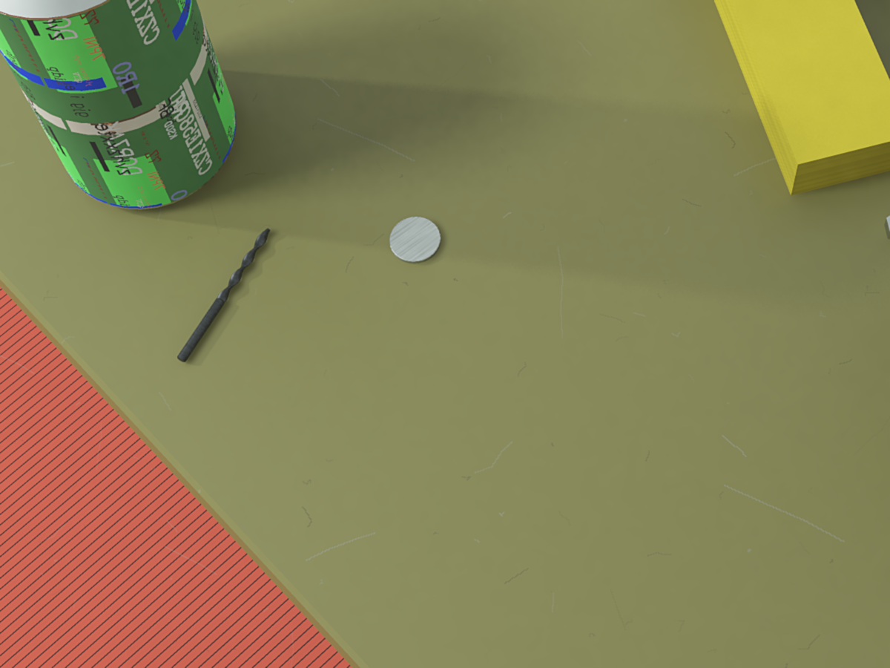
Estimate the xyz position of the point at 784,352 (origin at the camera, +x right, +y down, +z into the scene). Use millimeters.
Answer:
(115, 6, 542)

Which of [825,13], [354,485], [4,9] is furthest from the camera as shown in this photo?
[825,13]

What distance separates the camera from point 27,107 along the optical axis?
61.2 centimetres

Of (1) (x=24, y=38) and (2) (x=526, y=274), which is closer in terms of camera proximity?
(1) (x=24, y=38)

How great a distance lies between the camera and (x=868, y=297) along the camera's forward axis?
54.9cm

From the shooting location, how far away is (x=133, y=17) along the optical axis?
49.5 cm

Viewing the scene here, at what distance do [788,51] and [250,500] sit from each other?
24.6 cm

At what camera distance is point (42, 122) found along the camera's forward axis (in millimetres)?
552

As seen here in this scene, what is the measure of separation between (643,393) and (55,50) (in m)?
0.220

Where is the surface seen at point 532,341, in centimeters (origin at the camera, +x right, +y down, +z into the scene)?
(3.0, 0.3, 55.2)

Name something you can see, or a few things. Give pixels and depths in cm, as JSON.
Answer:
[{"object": "coin", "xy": [414, 240], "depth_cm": 57.0}]

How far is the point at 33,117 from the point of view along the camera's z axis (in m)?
0.609

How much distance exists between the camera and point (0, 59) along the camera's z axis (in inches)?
24.51

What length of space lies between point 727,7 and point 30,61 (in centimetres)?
25.2

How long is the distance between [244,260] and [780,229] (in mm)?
190

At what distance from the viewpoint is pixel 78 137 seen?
0.542 metres

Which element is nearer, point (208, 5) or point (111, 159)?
point (111, 159)

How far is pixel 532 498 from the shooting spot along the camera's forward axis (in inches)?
20.75
